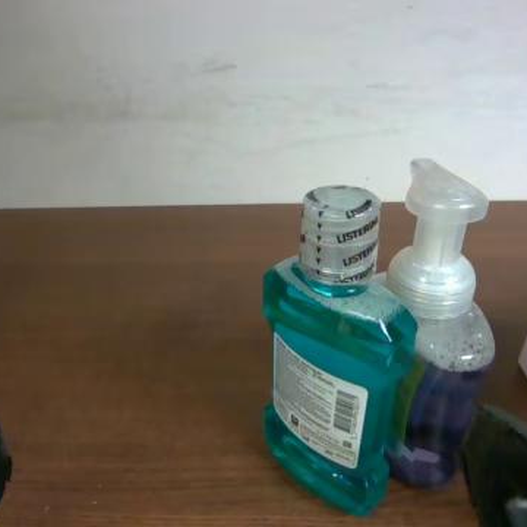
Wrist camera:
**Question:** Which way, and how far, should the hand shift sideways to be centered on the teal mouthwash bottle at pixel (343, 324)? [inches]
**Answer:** 1.7in right

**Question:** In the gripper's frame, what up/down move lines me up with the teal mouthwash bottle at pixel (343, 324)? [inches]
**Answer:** 1.5in down

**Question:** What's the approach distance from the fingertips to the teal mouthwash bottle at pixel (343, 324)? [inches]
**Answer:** 3.8in

